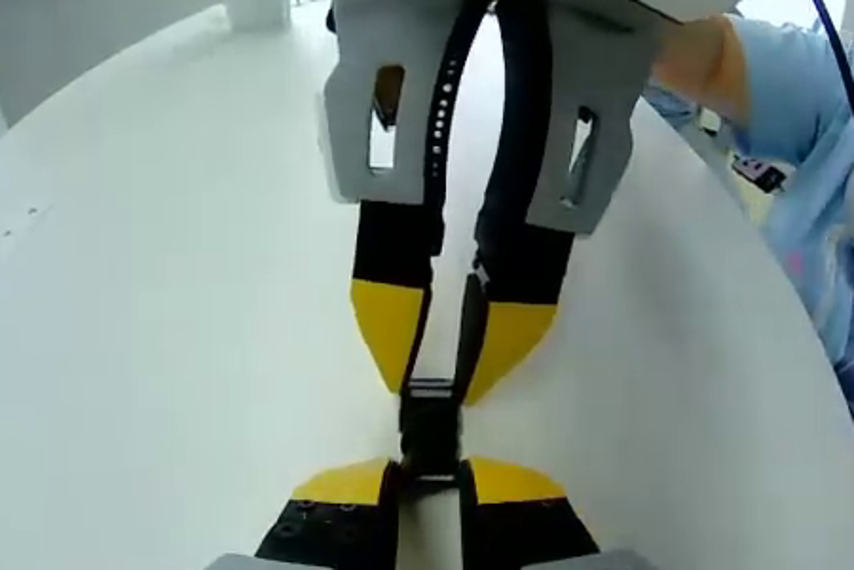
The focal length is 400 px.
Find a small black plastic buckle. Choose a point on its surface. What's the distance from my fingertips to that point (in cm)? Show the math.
Where the fingertips would meet: at (409, 429), depth ≈ 12.4 cm
Small black plastic buckle: at (429, 403), depth ≈ 13.5 cm
Ahead = object depth - fingertip depth = 13.5 - 12.4 = 1.1 cm
Right of the fingertips ≈ 0.7 cm
Down from the fingertips ≈ -0.5 cm
Total distance = √(ahead² + right² + down²) = √(1.1² + 0.7² + (-0.5)²) = 1.4 cm
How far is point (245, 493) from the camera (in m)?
0.112
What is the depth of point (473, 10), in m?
0.082
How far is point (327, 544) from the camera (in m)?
0.064
